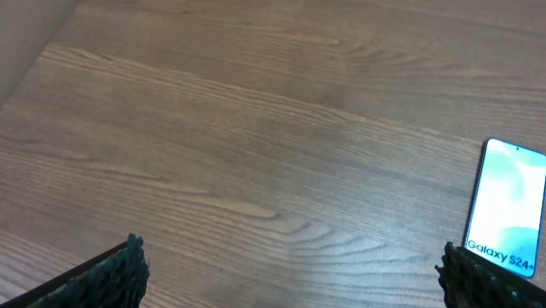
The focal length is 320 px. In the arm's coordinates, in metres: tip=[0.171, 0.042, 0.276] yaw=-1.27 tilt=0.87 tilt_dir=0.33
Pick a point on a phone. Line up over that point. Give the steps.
Phone: at (502, 235)
Where the gripper would land: (301, 278)
Offset right in the picture ≈ 0.230 m
Offset up in the picture ≈ 0.046 m
Picture right, in the arm's axes = (cos(yaw), sin(yaw)) = (cos(-1.27), sin(-1.27)) = (0.296, -0.955)
Picture up, in the arm's axes = (-sin(yaw), cos(yaw)) = (0.955, 0.296)
Move = offset right · picture right + offset up · picture up = 0.230 · (0.296, -0.955) + 0.046 · (0.955, 0.296) = (0.112, -0.206) m
Target = tip + move = (0.171, 0.042) + (0.112, -0.206) = (0.283, -0.164) m
Length of the move = √(0.112² + (-0.206)²) = 0.234 m
Lined up already (within 0.02 m)? 0.234 ≥ 0.02, so no
